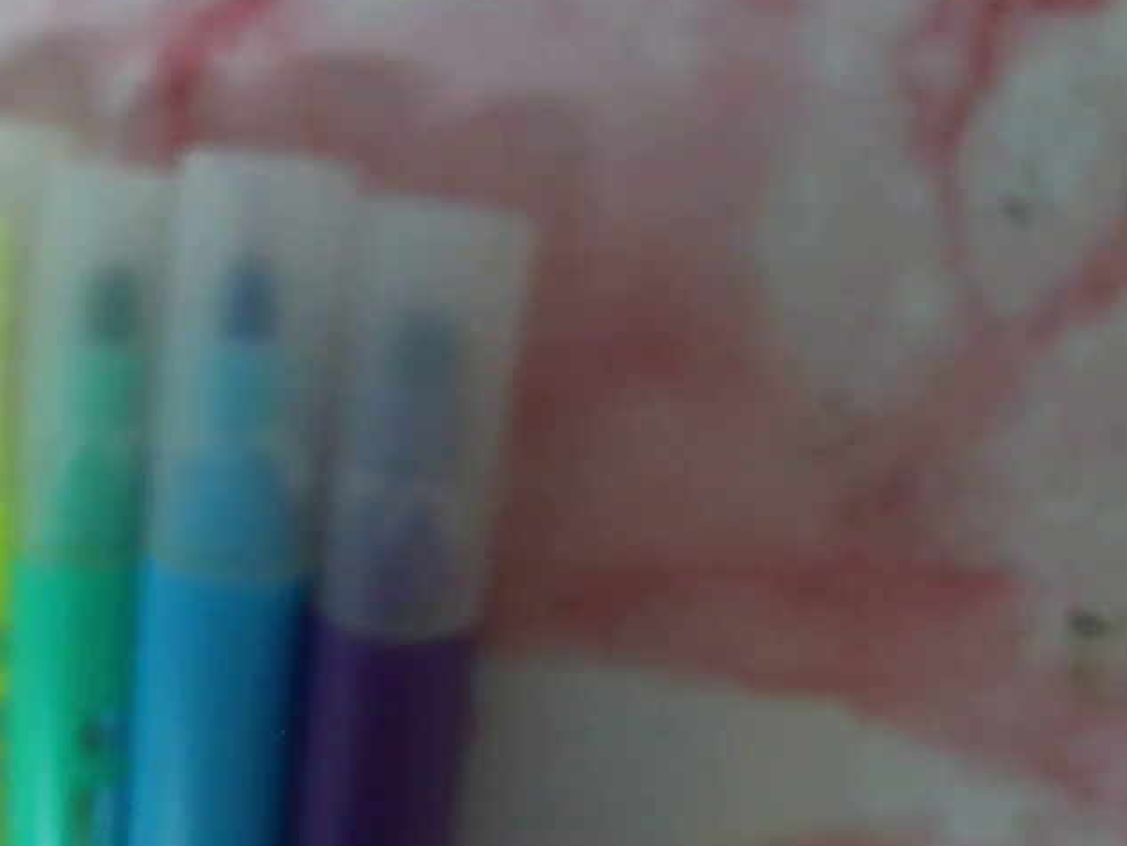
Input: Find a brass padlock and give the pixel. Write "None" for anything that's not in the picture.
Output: None
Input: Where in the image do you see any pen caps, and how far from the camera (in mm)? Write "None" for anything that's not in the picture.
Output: column 228, row 284, 101 mm
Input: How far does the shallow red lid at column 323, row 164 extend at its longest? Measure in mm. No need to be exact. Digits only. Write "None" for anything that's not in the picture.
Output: None
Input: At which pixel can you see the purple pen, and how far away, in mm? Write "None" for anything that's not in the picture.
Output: column 376, row 816, 100 mm
